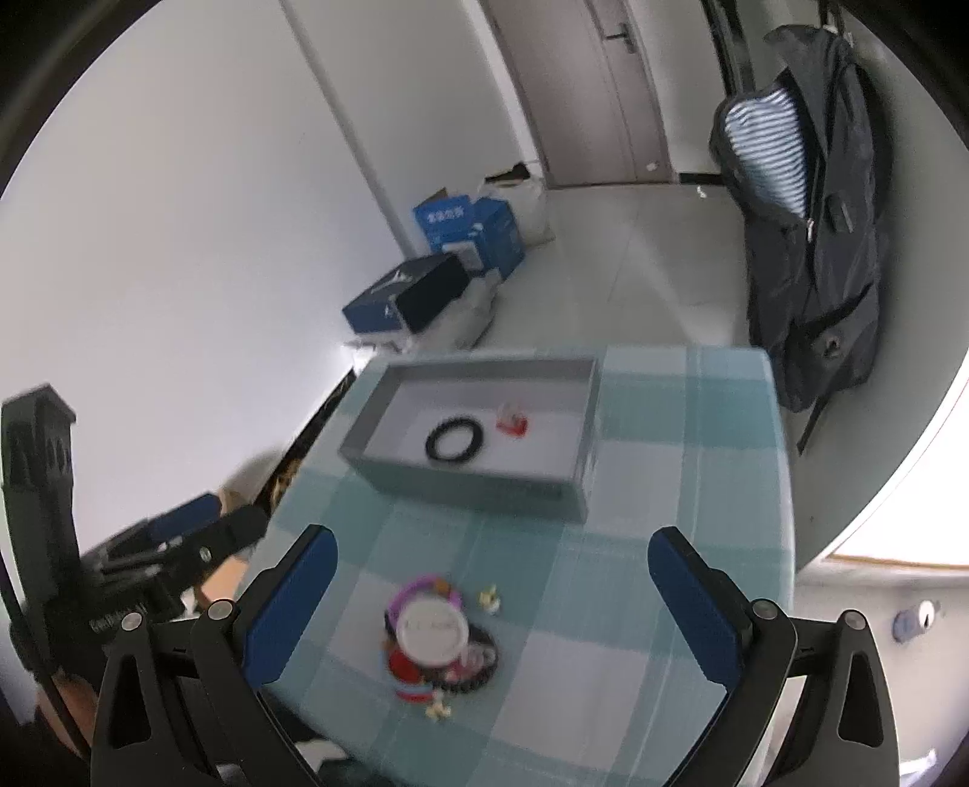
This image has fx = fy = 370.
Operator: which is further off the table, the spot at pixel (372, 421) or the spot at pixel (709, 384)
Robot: The spot at pixel (372, 421).
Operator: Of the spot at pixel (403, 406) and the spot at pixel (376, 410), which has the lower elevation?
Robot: The spot at pixel (403, 406).
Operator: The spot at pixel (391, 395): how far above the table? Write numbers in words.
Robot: Four centimetres.
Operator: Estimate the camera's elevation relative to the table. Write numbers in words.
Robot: Twenty-three centimetres.
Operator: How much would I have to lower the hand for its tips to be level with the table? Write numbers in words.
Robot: Twelve centimetres.
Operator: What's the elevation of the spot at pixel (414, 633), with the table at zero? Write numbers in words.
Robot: Three centimetres.
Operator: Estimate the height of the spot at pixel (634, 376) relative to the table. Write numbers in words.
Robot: Zero centimetres.
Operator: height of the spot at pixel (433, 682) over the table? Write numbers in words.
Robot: Two centimetres.
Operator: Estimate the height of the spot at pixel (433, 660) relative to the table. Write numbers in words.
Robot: Three centimetres.
